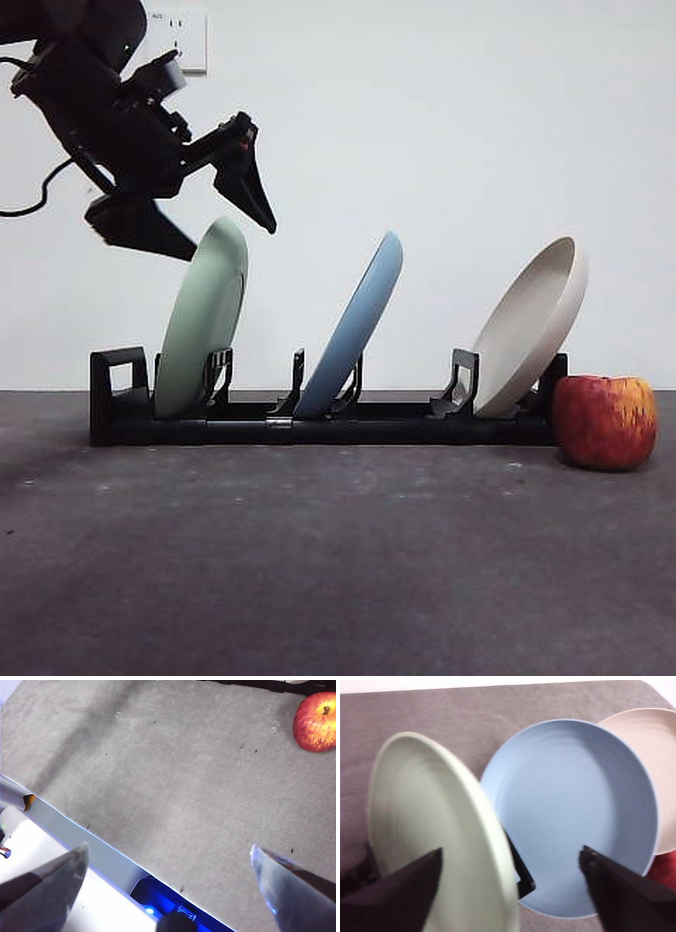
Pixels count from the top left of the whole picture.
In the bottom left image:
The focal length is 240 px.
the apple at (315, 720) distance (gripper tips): 0.287 m
